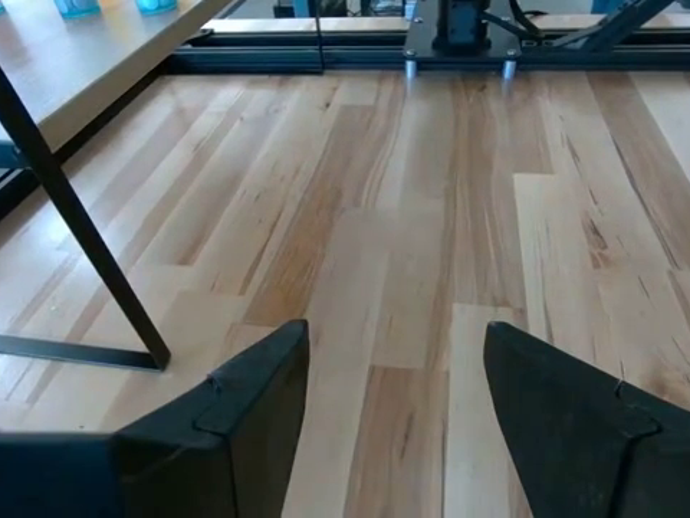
Is the spot at (506,171) farther from the camera than the spot at (460,448)? Write 1 for yes and 0 for no. -> 1
Is the spot at (217,393) farther from the camera than the spot at (71,481)? Write 1 for yes and 0 for no. -> 1
Is the spot at (273,462) farther from the camera than the spot at (383,310)? Write 1 for yes and 0 for no. -> 0
